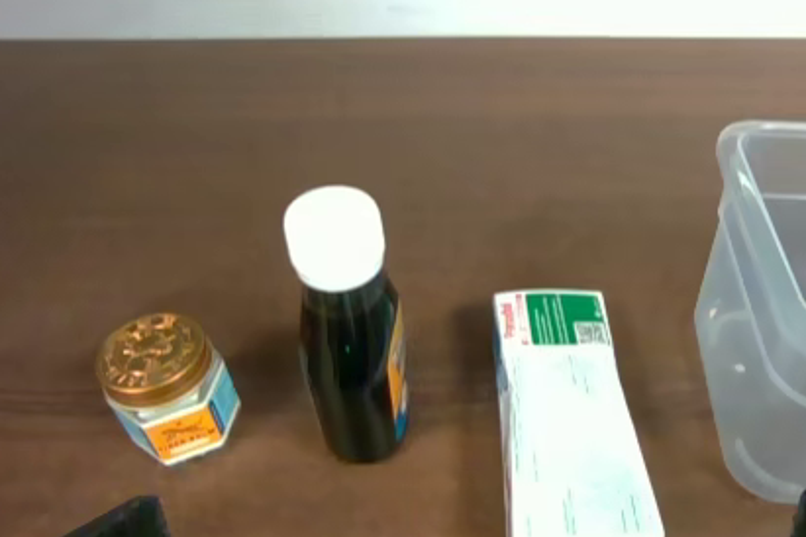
- If you ran np.flipud on the photo, which side would the white Panadol box located at 583,508 appear on, right or left?
A) left B) right
- B
- Sorting the image centre and the white Panadol box located at 583,508 by x ascending, which comes first, the centre or the object?
A) the object B) the centre
- B
